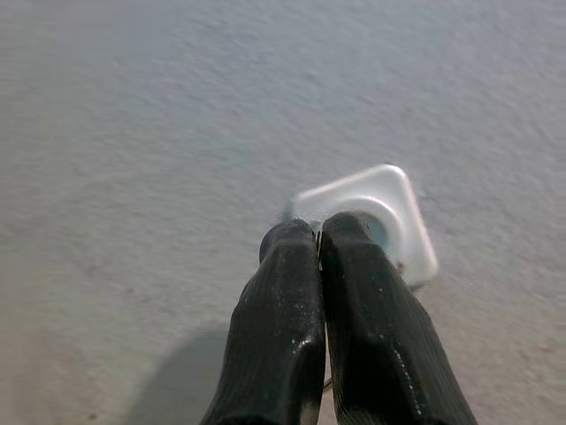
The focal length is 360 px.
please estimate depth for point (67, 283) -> Approximately 18.1 cm
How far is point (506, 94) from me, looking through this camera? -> Approximately 11.4 cm
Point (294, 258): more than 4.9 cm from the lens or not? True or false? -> True
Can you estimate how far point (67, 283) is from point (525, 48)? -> Approximately 21.6 cm
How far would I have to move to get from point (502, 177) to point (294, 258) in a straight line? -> Approximately 8.3 cm
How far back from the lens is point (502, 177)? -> Approximately 11.5 cm
